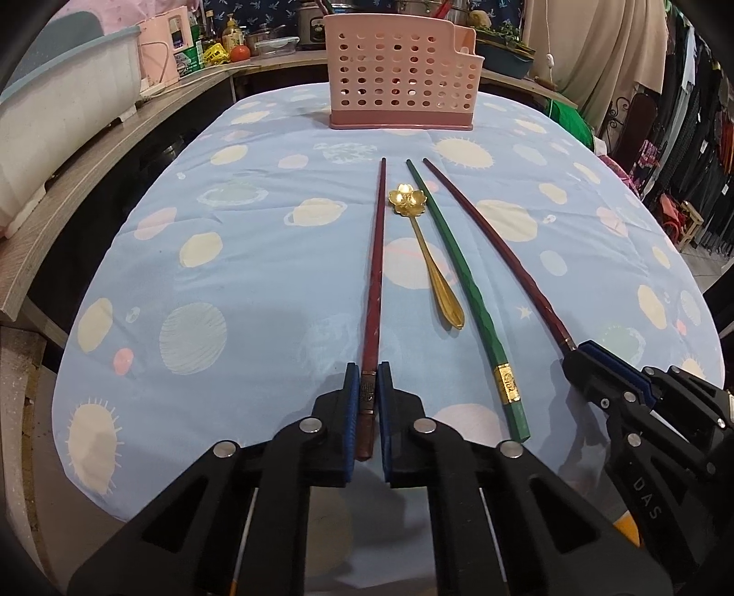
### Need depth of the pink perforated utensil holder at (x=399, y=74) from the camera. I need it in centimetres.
24 centimetres

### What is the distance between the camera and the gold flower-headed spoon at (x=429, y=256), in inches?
7 inches

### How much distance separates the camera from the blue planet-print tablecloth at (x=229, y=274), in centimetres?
16 centimetres

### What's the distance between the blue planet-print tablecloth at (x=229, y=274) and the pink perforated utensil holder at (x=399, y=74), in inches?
11 inches

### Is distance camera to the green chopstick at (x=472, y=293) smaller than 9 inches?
yes

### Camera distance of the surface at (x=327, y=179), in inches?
9 inches

